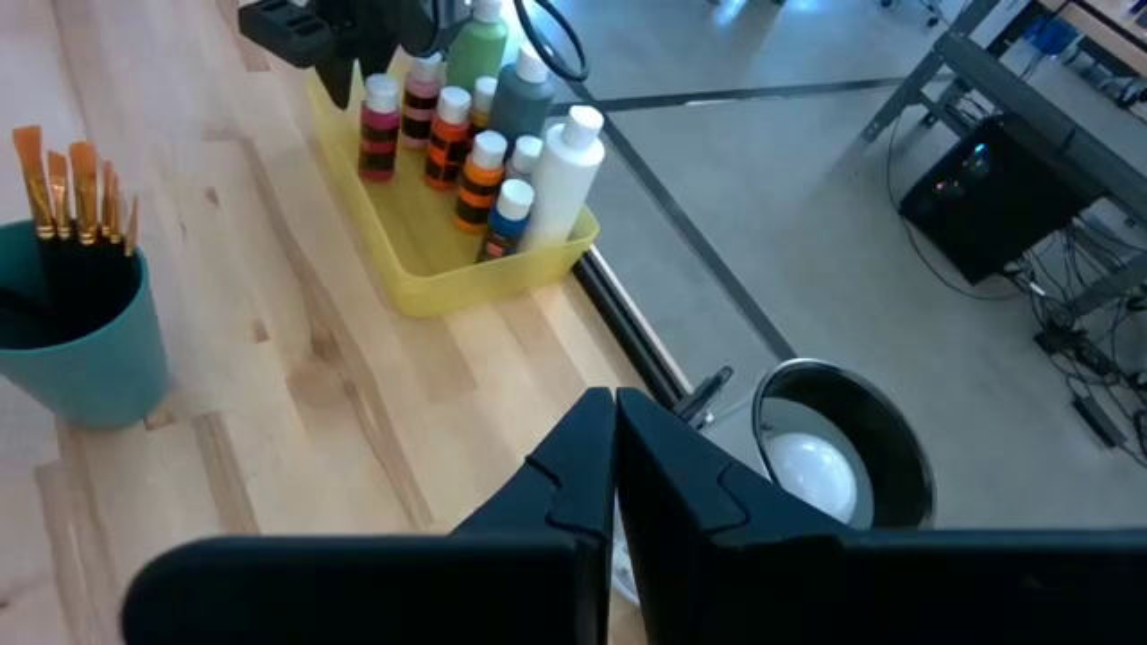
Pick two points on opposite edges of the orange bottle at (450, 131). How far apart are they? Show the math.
True size ≈ 10.2 cm
Edges: (438, 189), (460, 87)
Size in pixels = √((460 − 438)² + (189 − 87)²) = 104 px
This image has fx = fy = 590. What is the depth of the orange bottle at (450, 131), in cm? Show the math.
Depth = focal length × true size ÷ size in pixels = 590 × 10.2 ÷ 104 = 57.9 cm
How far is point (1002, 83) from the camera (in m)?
2.185
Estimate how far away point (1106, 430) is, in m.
2.042
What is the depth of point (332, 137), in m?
0.502
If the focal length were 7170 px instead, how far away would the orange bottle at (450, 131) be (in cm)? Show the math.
Depth = focal length × true size ÷ size in pixels = 7170 × 10.2 ÷ 104 = 703.2 cm
